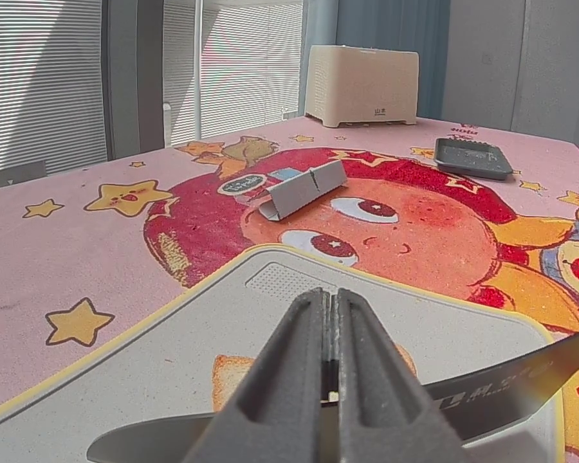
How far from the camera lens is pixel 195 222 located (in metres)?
0.28

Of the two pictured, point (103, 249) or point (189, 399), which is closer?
point (189, 399)

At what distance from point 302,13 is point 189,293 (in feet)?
3.31

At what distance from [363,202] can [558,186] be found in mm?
278

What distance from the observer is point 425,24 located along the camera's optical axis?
1743 millimetres

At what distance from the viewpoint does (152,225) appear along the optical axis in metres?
0.27

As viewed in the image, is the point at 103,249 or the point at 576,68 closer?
the point at 103,249

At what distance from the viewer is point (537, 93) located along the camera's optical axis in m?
2.05

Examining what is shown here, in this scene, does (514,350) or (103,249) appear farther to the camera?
(103,249)

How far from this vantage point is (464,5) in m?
2.11

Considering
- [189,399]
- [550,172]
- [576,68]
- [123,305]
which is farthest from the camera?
[576,68]

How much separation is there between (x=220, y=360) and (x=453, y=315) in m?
0.13

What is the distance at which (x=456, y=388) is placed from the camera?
7.9 centimetres

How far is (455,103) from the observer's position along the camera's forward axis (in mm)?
2506

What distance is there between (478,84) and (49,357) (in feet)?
9.82

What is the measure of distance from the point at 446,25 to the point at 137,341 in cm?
294.7

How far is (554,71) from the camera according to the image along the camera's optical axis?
189.2cm

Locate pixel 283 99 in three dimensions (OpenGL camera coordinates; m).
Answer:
(-0.026, 0.457, -1.118)

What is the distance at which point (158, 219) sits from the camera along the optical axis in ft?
0.92

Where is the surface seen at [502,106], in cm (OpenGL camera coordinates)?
(172.8, 92.2, -226.6)

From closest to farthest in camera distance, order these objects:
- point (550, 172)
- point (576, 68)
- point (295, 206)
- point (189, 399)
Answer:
point (189, 399) < point (295, 206) < point (550, 172) < point (576, 68)

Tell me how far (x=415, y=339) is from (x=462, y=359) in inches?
1.02

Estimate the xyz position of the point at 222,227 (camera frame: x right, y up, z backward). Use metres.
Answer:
(-0.054, 0.002, -0.276)
